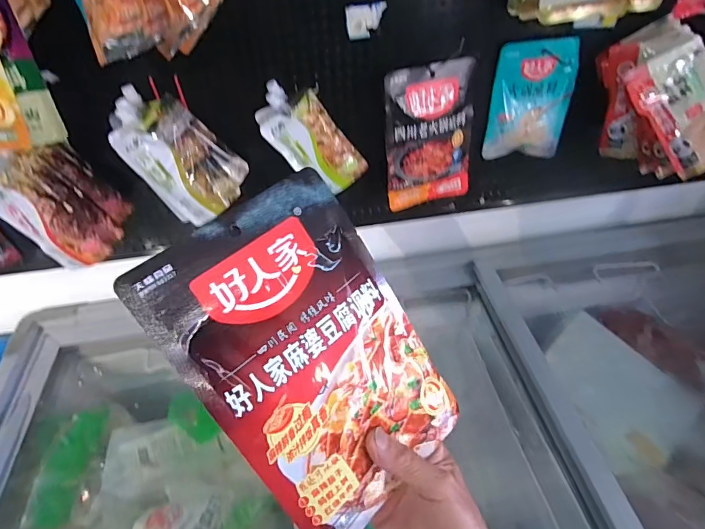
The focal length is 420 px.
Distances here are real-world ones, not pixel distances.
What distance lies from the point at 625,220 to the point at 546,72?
57.1 centimetres

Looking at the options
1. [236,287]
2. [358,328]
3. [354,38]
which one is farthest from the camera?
[354,38]

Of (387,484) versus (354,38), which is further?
(354,38)

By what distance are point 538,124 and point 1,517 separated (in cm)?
101.7

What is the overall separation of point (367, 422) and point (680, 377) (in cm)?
79.5

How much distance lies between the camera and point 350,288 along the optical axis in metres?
0.319

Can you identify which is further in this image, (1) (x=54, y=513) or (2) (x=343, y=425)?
(1) (x=54, y=513)

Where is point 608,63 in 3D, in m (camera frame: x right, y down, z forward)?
(0.393, -0.308, 0.646)

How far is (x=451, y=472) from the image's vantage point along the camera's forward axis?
0.321 meters

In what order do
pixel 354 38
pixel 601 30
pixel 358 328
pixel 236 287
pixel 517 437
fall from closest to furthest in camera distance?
pixel 236 287 < pixel 358 328 < pixel 354 38 < pixel 601 30 < pixel 517 437

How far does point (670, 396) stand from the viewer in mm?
813

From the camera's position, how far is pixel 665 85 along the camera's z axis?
60.3 cm

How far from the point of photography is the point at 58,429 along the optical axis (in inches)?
26.56

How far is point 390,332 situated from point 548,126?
0.547 m

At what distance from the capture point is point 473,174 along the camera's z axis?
772mm

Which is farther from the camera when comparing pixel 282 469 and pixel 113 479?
pixel 113 479

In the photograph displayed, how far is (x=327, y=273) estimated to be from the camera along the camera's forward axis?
313mm

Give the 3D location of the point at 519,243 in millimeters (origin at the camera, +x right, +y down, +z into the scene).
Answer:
(366, -46, 920)

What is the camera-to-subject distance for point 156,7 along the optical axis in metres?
0.431

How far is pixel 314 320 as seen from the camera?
11.90 inches

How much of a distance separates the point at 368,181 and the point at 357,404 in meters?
0.514

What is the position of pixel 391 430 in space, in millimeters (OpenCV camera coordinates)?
(31, 130, 328)
